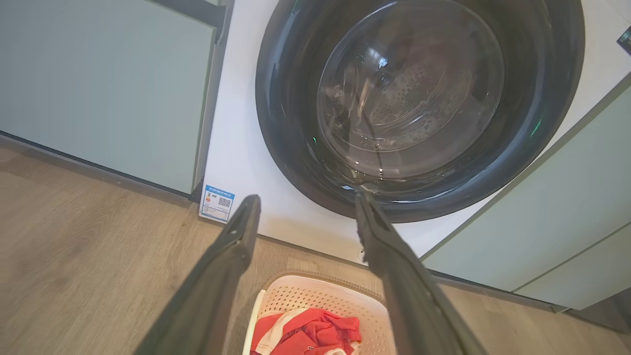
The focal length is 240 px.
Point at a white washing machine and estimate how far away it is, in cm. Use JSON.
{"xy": [274, 95], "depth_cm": 38.2}
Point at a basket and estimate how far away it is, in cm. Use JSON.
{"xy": [294, 291], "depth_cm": 50.0}
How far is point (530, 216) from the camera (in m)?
0.572
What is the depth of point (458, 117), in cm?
43.0
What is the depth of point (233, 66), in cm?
38.3
